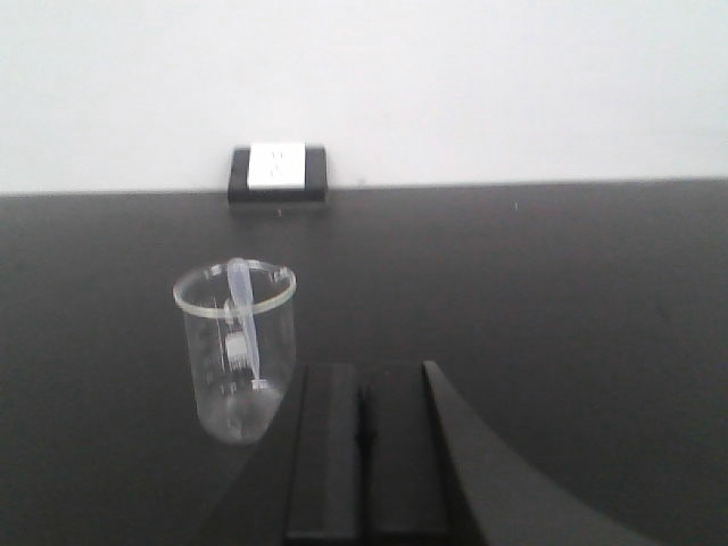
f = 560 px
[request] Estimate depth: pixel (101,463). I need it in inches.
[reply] 13.8 inches.
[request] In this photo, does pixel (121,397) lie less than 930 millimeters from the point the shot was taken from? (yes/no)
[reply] Yes.
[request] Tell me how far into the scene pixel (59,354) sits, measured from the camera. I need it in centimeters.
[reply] 46.9 centimeters.
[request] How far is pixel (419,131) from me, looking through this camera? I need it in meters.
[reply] 0.893 meters.
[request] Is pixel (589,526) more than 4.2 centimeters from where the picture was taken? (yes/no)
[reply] Yes.
